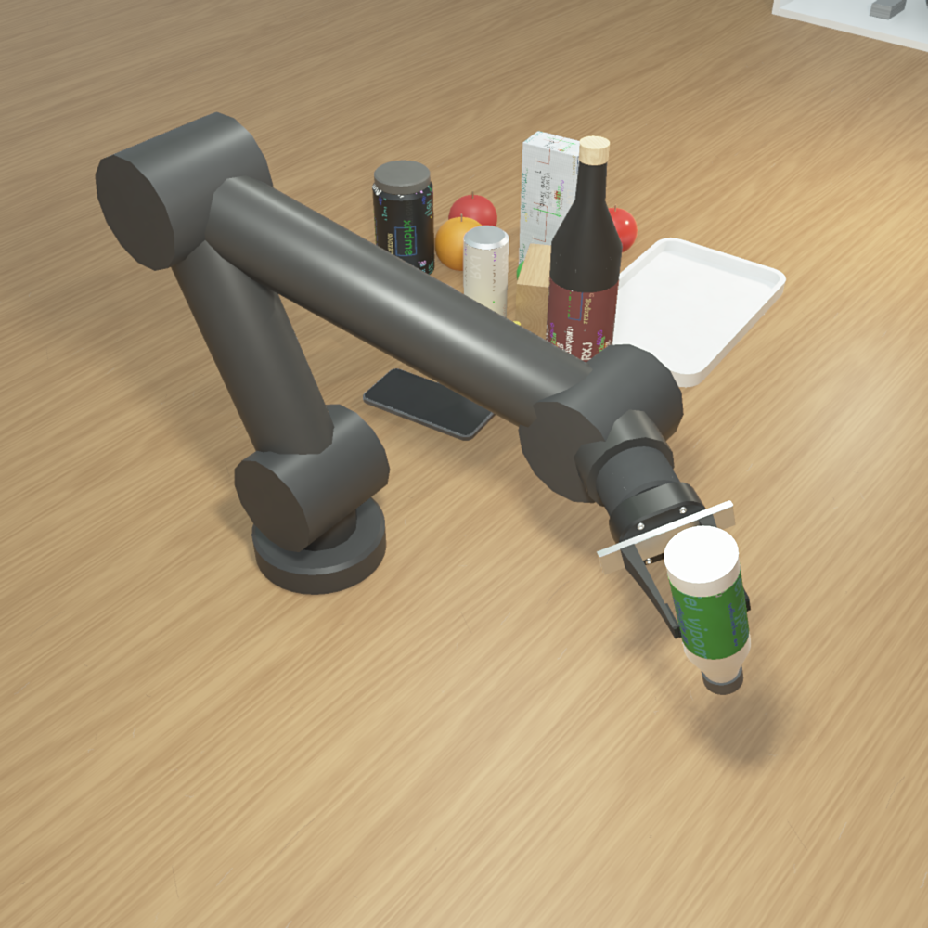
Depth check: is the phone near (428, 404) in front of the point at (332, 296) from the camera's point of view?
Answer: Nope
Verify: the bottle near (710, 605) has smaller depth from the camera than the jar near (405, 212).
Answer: Yep
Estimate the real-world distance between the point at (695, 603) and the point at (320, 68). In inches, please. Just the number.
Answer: 63.6
